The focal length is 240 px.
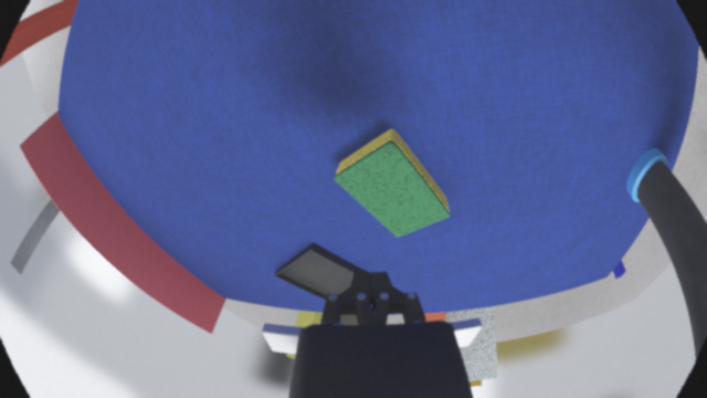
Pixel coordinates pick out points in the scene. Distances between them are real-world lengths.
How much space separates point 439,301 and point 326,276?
0.850ft

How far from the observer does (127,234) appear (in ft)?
1.671

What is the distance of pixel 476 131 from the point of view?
20.0cm

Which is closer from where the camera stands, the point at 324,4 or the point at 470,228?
the point at 324,4

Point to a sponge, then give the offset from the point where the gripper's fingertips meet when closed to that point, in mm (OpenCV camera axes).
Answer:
(392, 185), offset (28, -63, 88)

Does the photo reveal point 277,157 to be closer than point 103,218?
Yes

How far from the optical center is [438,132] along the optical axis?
21.1 cm

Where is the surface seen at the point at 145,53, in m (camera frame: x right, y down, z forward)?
(-0.266, -0.186, 0.174)

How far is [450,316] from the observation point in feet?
6.580

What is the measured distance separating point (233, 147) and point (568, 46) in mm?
381

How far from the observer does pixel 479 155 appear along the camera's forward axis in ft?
0.714

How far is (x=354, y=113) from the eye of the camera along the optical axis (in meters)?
0.214

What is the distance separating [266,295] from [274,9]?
705 mm

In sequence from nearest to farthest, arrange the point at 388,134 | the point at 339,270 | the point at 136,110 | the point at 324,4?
the point at 324,4 < the point at 388,134 < the point at 136,110 < the point at 339,270

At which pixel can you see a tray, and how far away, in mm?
(318, 271), 444 mm

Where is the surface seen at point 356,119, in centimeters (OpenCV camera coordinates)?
(0.3, -7.6, 21.8)

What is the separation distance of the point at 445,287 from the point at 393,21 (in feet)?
1.470

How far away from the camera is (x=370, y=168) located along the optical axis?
0.723ft

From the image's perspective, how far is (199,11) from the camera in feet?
0.479
